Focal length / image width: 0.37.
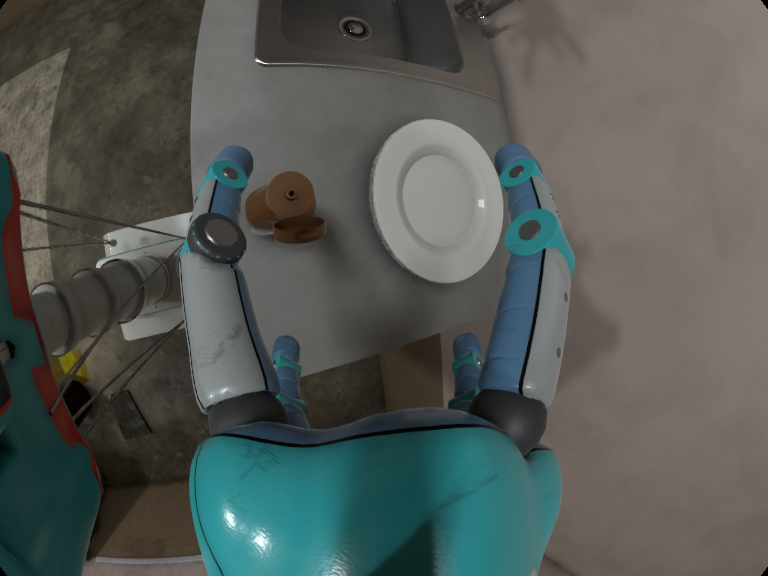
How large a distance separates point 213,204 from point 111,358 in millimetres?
1496

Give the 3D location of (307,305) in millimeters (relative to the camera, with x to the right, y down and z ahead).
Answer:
(-106, 24, 387)

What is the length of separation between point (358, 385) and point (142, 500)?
1441mm

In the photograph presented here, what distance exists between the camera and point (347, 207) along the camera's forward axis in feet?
1.296

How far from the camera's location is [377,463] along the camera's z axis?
0.028m

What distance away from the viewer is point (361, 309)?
0.426 meters

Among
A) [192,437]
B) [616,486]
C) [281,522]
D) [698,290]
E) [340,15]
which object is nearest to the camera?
[281,522]

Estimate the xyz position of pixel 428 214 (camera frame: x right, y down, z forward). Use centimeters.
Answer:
(7.0, -11.6, 43.8)

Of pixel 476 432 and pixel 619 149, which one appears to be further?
pixel 619 149

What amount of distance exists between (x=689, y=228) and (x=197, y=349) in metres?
0.574

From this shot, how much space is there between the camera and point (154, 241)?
0.839 m

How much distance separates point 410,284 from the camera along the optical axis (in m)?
0.461

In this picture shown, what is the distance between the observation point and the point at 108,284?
0.393 metres

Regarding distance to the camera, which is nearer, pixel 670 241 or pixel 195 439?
pixel 670 241

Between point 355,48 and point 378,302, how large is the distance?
601 mm

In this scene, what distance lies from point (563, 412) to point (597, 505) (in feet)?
1.009

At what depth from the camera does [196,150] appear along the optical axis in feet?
0.936

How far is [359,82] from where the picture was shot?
0.370 meters

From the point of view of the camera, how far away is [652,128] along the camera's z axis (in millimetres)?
268

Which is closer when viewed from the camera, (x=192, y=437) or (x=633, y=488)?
(x=633, y=488)

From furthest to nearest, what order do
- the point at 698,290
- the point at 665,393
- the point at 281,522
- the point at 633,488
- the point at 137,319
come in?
the point at 137,319
the point at 633,488
the point at 665,393
the point at 698,290
the point at 281,522

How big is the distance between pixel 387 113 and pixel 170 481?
6.179 ft

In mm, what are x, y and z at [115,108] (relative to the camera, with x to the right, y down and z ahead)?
(-1237, -827, 703)
